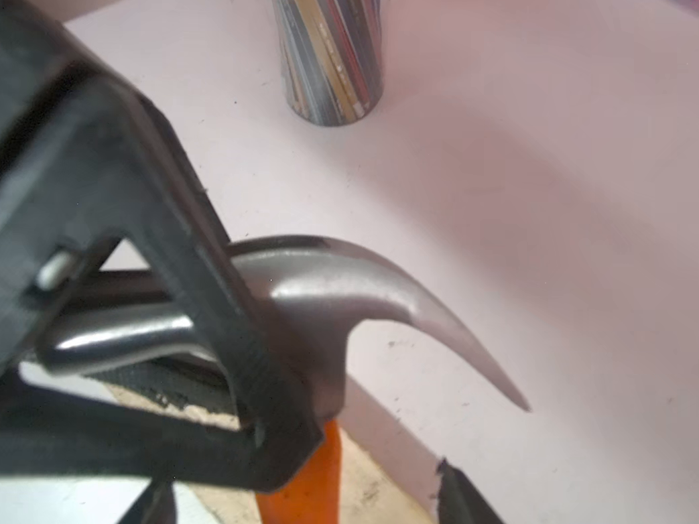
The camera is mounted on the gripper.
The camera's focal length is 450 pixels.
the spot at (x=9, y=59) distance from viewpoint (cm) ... 5.9
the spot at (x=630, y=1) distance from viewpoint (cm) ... 38.7
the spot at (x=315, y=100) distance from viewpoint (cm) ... 33.8
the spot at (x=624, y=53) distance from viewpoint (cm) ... 37.2
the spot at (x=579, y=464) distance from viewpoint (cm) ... 28.9
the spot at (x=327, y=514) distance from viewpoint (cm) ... 11.5
